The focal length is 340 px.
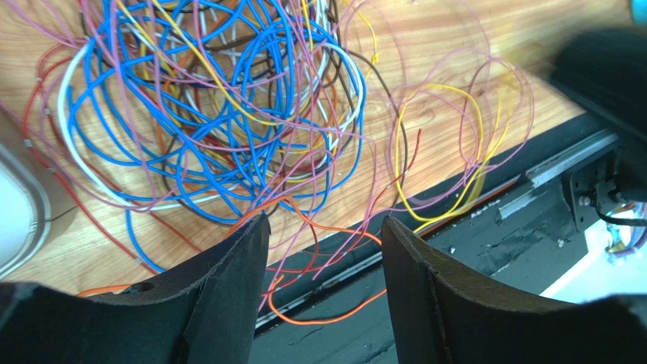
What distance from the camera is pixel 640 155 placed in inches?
4.62

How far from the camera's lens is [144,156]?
18.7 cm

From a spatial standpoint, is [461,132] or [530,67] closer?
[461,132]

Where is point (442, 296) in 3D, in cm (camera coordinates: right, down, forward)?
(2.5, 2.5, 7.3)

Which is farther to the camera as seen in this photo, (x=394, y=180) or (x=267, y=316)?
(x=394, y=180)

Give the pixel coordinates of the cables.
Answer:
(222, 109)

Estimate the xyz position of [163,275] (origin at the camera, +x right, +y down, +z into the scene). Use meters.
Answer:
(-0.039, 0.023, 0.084)

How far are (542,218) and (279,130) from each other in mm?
301

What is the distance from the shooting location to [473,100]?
0.971ft

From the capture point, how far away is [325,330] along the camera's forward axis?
24.0cm

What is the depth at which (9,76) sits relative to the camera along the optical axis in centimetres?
15.9

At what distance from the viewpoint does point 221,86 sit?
166 mm

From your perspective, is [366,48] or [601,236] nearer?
[366,48]

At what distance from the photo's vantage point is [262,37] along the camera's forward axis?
0.171m

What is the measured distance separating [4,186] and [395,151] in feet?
0.719

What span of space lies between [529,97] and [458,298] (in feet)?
1.096

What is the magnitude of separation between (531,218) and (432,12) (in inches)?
8.69

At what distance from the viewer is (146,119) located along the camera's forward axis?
18.5cm
